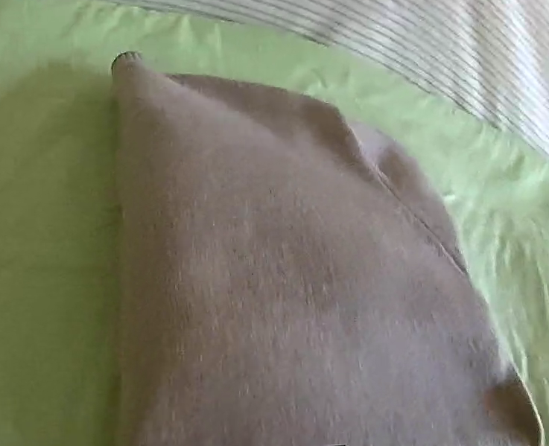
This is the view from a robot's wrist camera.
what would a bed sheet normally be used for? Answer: covering a mattress
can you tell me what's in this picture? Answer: a folded brownish-gray piece of fabric or clothing lies on a light green cloth, with a white striped fabric at the top right.
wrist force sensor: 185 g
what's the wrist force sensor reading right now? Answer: 185 g
Point 321,180 and point 163,237: which one is nearer to the camera? Answer: point 163,237
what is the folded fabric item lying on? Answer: it's lying on a green cloth.
